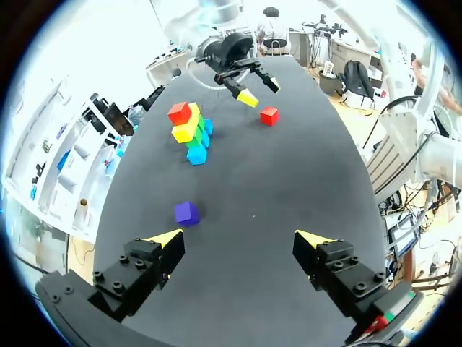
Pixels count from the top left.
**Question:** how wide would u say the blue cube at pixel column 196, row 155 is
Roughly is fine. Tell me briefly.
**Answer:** roughly 4 cm

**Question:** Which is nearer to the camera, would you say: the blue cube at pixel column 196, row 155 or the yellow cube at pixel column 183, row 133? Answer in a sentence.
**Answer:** It's the yellow cube.

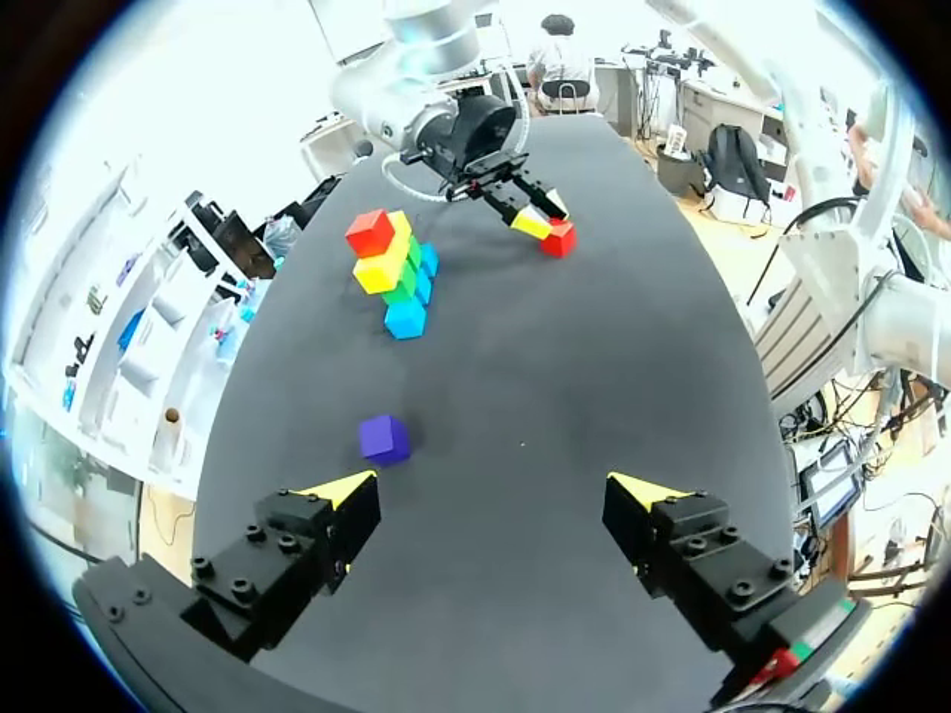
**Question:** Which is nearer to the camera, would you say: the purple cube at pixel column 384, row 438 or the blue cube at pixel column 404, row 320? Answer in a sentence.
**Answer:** It's the purple cube.

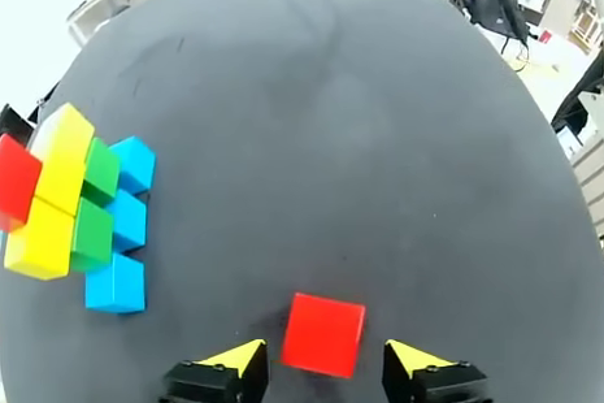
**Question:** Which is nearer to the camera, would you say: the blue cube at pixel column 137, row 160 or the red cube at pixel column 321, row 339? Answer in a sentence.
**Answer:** It's the red cube.

